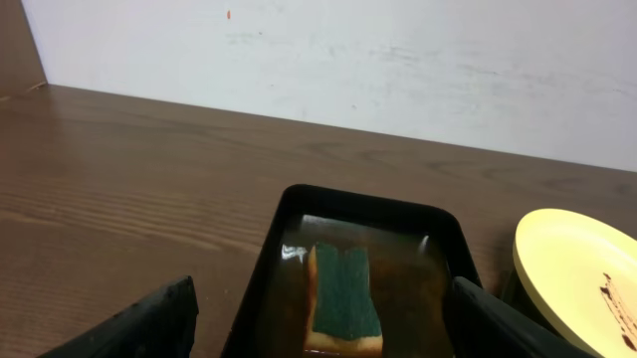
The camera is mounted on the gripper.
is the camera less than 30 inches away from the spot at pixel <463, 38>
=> yes
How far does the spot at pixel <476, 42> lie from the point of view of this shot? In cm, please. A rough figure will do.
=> roughly 51 centimetres
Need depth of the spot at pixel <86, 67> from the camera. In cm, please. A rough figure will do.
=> roughly 58 centimetres
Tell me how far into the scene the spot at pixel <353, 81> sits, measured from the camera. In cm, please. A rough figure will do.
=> roughly 55 centimetres
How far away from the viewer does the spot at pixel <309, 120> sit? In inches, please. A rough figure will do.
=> roughly 24 inches
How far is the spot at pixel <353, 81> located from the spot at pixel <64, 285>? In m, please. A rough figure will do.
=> roughly 0.47 metres
